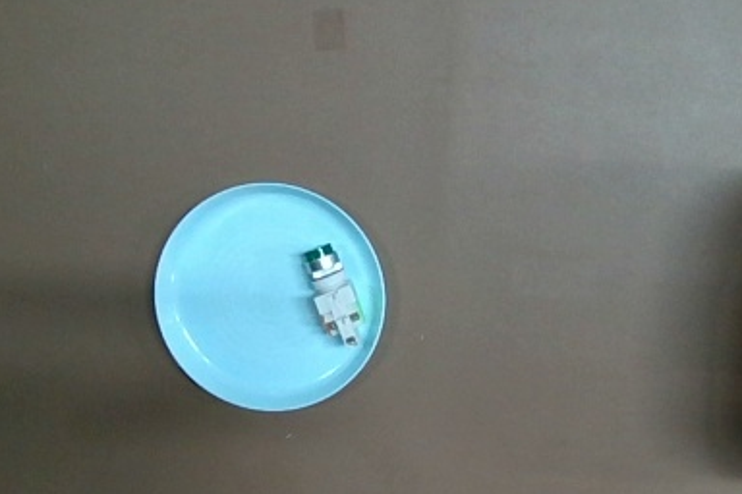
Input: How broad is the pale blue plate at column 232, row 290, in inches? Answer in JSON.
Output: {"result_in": 7.3}
